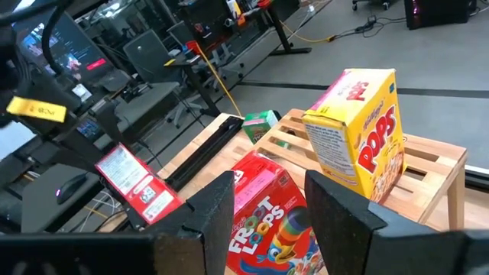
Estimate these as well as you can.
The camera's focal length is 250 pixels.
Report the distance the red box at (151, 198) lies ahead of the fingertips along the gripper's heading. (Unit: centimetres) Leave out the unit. 14.6
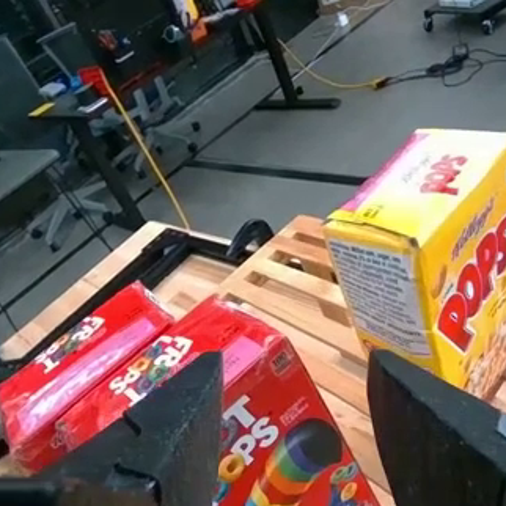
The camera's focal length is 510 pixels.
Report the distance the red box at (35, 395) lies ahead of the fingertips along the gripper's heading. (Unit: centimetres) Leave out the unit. 5.6
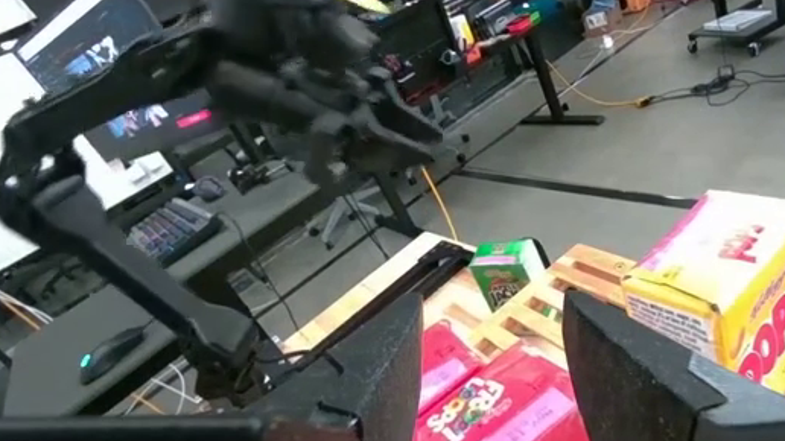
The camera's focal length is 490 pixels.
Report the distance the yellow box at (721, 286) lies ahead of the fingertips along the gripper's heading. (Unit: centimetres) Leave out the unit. 6.1
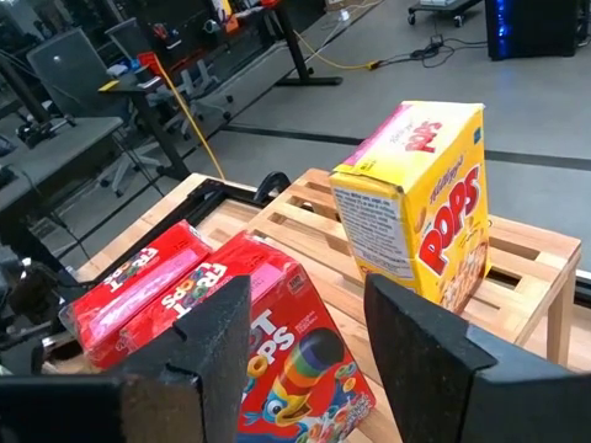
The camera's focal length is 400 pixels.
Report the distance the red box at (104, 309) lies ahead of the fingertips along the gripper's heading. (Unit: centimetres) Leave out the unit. 5.6
